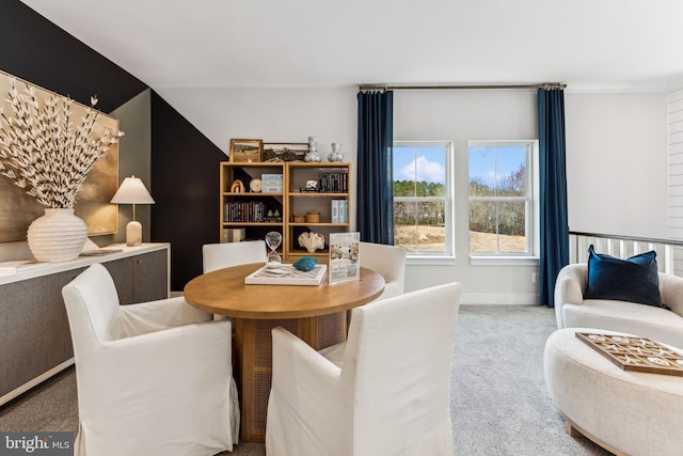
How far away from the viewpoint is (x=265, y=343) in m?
1.37

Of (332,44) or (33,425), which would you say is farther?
(332,44)

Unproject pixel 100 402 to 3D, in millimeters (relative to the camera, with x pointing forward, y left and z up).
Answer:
(1076, 892, -645)

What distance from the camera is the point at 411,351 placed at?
955 millimetres

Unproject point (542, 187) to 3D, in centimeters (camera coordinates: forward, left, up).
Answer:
(341, -236, 48)

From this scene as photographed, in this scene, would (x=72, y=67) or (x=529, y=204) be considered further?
(x=529, y=204)

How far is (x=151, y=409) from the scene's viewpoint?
1.15 meters

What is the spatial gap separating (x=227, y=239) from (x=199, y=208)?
62 centimetres

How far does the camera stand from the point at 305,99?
11.6 ft

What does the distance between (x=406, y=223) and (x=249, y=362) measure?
2.77 metres

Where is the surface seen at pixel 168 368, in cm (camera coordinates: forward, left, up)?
(117, 70, -57)

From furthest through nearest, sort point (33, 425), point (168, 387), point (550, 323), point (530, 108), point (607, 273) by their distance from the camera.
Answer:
point (530, 108)
point (550, 323)
point (607, 273)
point (33, 425)
point (168, 387)

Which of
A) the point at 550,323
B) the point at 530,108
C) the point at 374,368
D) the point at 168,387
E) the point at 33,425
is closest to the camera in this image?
the point at 374,368

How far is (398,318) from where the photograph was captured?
0.88 meters

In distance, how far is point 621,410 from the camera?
1.22 m

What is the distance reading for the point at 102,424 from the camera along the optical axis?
1.08 meters

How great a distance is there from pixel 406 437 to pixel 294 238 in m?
2.73

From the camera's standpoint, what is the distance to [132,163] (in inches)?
127

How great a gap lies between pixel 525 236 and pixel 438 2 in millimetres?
2847

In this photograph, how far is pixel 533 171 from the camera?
3.61 m

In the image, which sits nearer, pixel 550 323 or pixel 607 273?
pixel 607 273

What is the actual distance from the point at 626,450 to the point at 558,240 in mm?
2655

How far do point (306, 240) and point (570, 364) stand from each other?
2448 mm
